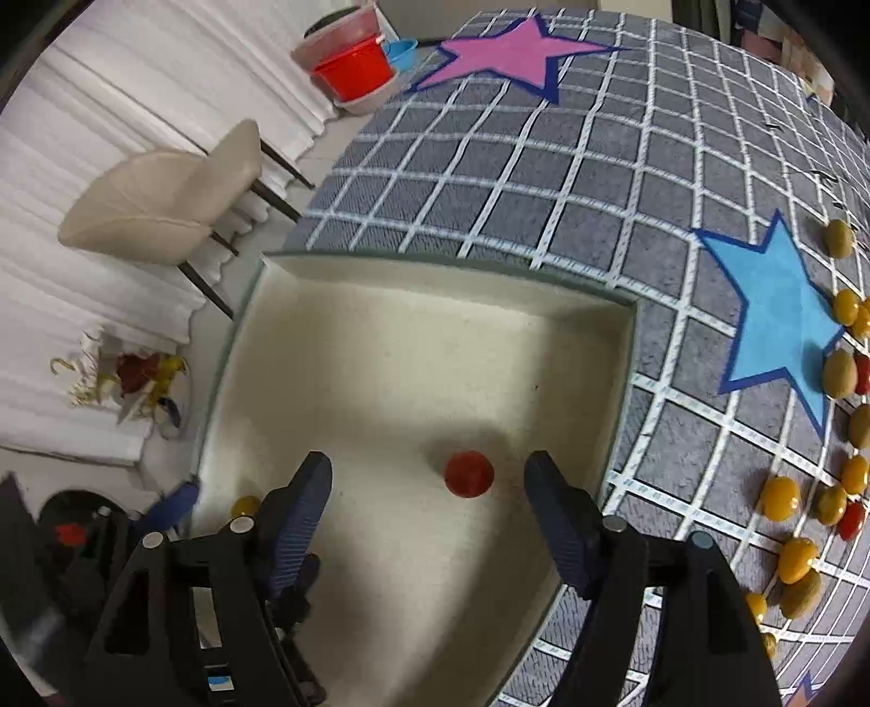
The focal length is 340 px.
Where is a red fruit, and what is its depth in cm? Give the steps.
Location: (468, 474)
Opposite edges: (443, 478), (494, 471)
Span in pixels = sqrt((494 - 443)^2 + (478 - 471)^2) = 51 px
True span ≈ 2.1 cm
Depth = focal length * true span / span in pixels = 340 * 2.1 / 51 = 14.0 cm
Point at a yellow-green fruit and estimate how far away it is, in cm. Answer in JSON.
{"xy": [245, 506], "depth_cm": 17.6}
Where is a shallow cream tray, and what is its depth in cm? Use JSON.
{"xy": [435, 283], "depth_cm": 15.6}
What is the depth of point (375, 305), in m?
0.183
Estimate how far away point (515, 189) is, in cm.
17.0
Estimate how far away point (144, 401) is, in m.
1.075
